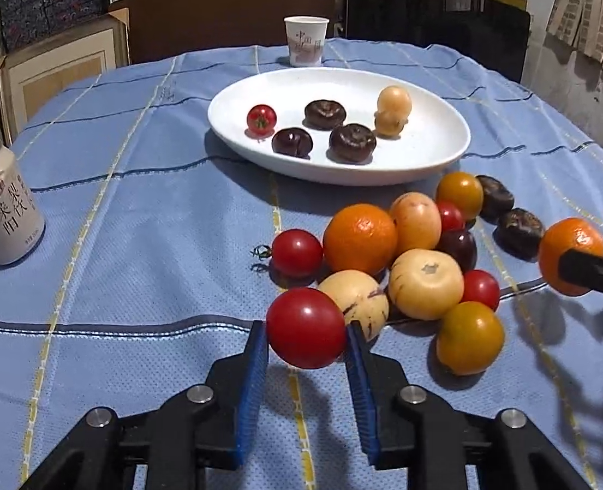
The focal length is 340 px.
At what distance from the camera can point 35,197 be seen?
260 millimetres

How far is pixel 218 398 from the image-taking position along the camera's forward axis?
0.077 metres

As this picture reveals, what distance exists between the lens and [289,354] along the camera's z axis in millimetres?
112

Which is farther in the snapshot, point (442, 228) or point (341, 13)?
point (341, 13)

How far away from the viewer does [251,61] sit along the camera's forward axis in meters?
0.521

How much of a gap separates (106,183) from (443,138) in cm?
32.9

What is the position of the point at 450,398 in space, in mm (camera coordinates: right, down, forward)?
(77, 80, 150)

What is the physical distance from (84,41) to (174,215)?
1261 mm

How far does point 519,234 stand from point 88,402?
0.991 feet

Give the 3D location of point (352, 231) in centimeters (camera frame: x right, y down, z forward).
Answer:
(2.8, -0.8, 17.9)

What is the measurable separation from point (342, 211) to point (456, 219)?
84 millimetres

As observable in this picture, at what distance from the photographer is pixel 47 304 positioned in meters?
0.179

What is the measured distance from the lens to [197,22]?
1042 millimetres

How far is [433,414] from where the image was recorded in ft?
0.216

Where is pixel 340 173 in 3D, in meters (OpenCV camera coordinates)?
(0.026, -0.049, 0.225)

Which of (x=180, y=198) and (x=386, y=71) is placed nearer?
(x=180, y=198)

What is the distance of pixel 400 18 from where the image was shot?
1099mm

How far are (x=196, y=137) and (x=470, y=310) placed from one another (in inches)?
11.52

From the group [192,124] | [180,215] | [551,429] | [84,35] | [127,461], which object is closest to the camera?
[127,461]

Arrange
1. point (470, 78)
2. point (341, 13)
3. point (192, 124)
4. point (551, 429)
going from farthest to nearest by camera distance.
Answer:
point (341, 13) > point (470, 78) > point (192, 124) > point (551, 429)

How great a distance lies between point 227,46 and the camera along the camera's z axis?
113.1cm

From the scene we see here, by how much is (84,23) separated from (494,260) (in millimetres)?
1496
